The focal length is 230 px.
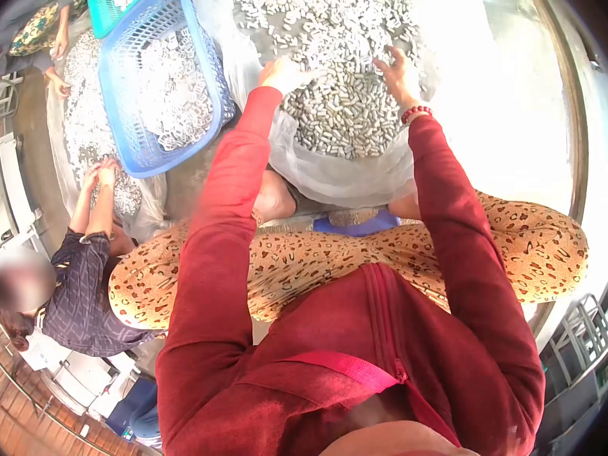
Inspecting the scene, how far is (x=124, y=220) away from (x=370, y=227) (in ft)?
3.03

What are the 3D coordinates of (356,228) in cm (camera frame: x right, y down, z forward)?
(11.9, 0.1, 52.7)

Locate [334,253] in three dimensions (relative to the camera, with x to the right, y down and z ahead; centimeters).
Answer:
(5.3, 4.5, 40.4)

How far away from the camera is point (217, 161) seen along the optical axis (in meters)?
0.30

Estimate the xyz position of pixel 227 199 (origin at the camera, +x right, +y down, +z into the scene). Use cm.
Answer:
(-9.5, -3.6, 28.0)

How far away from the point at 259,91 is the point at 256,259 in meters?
0.27

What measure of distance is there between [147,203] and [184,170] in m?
0.17

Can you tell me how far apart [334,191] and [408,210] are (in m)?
0.16

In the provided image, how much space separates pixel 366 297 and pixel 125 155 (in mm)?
628

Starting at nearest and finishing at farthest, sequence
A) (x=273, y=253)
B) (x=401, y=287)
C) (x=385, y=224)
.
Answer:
(x=401, y=287)
(x=273, y=253)
(x=385, y=224)

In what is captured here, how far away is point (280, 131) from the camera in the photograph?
0.47 meters

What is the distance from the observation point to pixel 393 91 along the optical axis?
32.7 cm

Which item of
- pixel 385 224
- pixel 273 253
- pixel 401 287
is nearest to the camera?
pixel 401 287

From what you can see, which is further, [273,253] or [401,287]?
[273,253]

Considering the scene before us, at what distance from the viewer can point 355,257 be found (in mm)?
384

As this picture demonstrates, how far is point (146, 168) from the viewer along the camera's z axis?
483 mm

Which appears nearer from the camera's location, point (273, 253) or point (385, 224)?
point (273, 253)

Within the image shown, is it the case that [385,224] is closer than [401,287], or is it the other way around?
[401,287]

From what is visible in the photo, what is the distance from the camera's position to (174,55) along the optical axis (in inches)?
16.65

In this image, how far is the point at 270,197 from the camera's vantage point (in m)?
0.48

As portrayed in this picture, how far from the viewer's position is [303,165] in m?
0.46

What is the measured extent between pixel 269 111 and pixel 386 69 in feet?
0.74

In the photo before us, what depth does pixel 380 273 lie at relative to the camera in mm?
242
